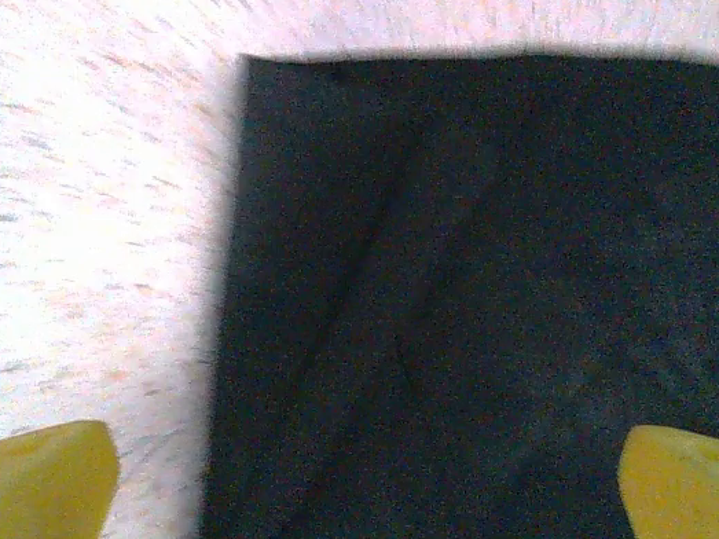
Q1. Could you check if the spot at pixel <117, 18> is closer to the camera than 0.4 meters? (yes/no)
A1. yes

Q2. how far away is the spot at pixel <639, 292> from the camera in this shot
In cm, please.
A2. 27.8 centimeters or so.

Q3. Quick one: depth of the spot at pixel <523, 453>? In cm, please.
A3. I'd say 23.7 centimeters.

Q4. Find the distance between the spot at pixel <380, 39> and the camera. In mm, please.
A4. Looks like 226 millimeters.

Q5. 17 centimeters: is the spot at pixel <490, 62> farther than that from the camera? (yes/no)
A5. yes

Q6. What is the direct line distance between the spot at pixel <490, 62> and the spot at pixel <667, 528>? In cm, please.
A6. Straight line: 21.8 centimeters.

